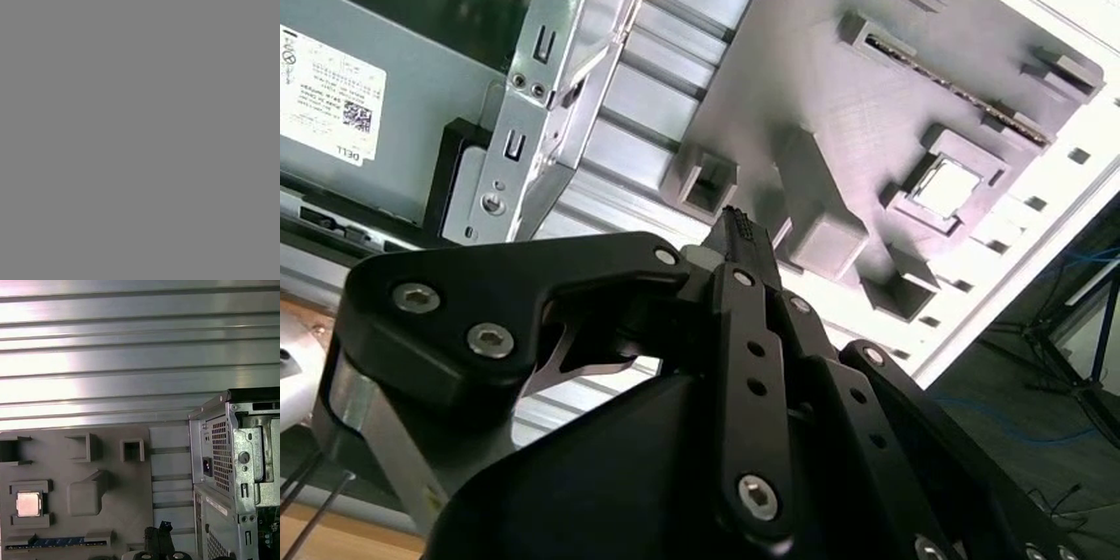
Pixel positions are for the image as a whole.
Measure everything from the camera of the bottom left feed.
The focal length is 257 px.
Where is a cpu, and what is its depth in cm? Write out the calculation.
Position in the image: (28, 503)
Opposite edges: (16, 504), (41, 504)
Span in the image = 41 − 16 = 25 px
Real span ≈ 3.5 cm
Distance = focal length × real span / span in the image = 257 × 3.5 / 25 = 36.0 cm
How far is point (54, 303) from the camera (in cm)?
38.2
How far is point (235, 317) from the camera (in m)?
0.39
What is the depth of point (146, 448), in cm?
37.3
